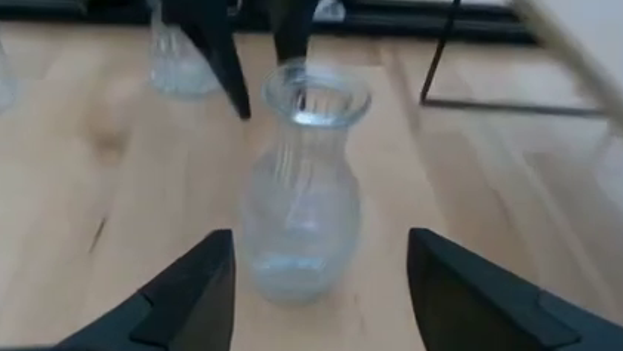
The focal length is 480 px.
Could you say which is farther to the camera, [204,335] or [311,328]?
[311,328]

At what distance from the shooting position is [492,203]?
0.37m

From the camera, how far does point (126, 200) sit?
331 mm

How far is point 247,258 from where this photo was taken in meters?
0.30

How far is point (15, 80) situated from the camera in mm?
404

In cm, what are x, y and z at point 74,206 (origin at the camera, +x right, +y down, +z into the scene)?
(-16.4, 2.2, 32.0)

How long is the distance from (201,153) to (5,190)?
0.14 metres

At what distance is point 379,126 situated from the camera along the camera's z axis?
430 millimetres

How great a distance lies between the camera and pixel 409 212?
357 millimetres

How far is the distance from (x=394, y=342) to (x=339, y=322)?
0.03 metres

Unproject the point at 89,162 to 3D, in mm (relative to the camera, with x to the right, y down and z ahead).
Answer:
(-170, -10, 353)

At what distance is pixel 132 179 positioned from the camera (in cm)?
34.6

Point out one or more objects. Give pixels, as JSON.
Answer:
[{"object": "clear vase", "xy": [305, 187]}]

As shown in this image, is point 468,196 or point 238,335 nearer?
point 238,335

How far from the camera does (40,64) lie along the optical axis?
0.44m

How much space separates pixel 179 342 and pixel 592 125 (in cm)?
50.1

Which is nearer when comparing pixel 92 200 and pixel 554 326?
pixel 554 326

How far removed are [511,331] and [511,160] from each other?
37.5 centimetres
